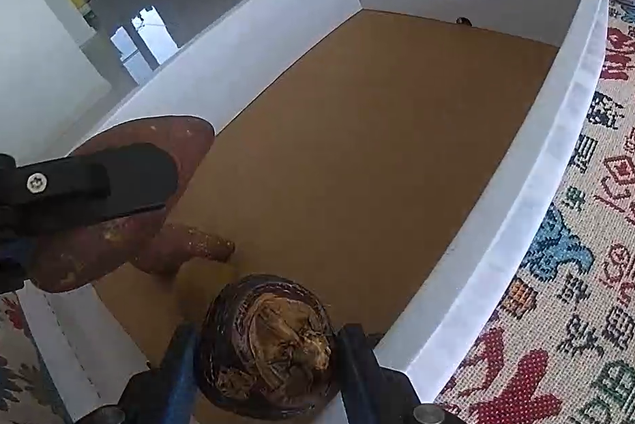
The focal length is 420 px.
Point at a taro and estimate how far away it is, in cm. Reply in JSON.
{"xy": [269, 348], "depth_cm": 10.9}
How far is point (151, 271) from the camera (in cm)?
30.7
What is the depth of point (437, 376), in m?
0.175
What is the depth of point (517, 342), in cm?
20.0
